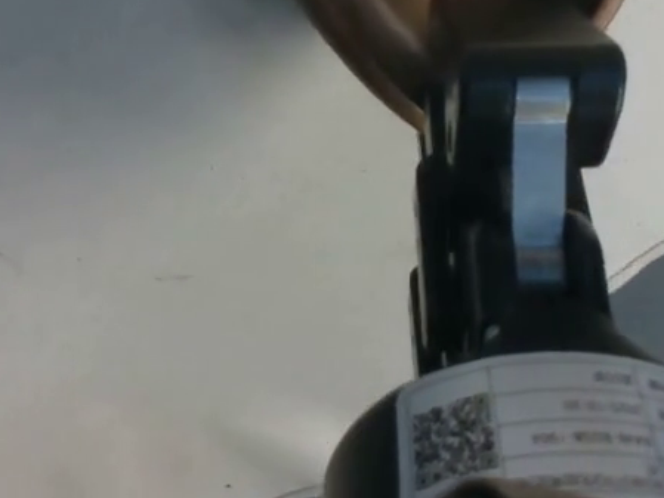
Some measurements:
1. Along the viewing direction, how far away is the point at (274, 365)? Give it in meters.
0.468 m
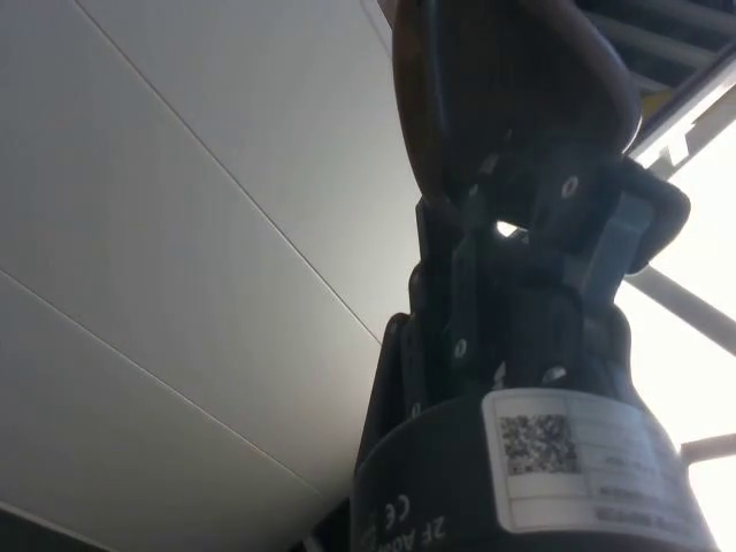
2. Along the viewing direction, how far away is the point at (209, 457)? Give it in meters.
1.620 m
